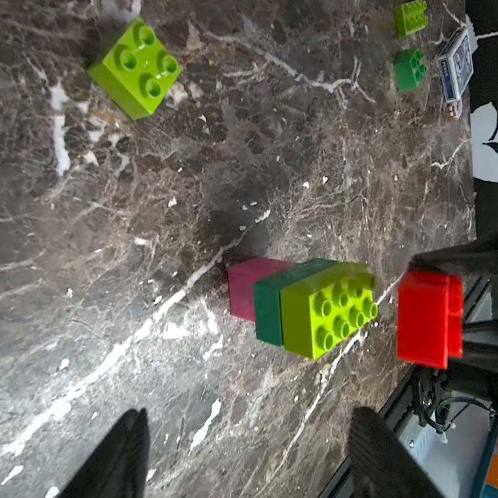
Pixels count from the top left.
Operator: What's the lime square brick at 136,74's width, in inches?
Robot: around 1.4 inches
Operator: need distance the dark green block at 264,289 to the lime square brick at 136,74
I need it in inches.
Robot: around 4.8 inches
